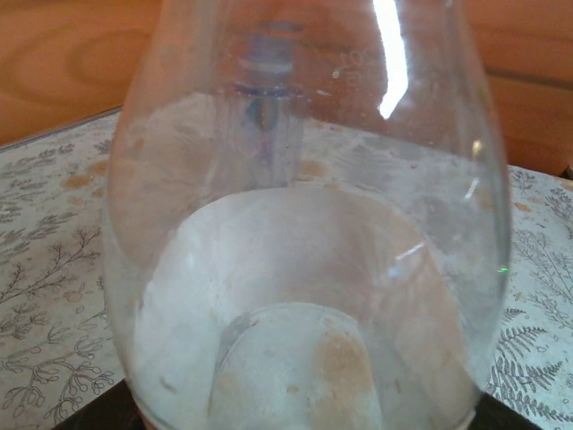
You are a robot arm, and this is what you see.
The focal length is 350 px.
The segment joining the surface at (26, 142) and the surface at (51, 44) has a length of 6.0 inches.
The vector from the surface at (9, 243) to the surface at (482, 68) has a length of 25.9 inches.
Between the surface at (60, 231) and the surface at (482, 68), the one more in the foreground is the surface at (60, 231).
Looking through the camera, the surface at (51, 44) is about 18.8 inches away.
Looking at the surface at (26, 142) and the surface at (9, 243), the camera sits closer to the surface at (9, 243).
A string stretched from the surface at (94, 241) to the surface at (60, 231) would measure 1.4 inches.
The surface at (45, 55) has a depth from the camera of 18.7 inches.
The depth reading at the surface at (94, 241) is 11.8 inches.
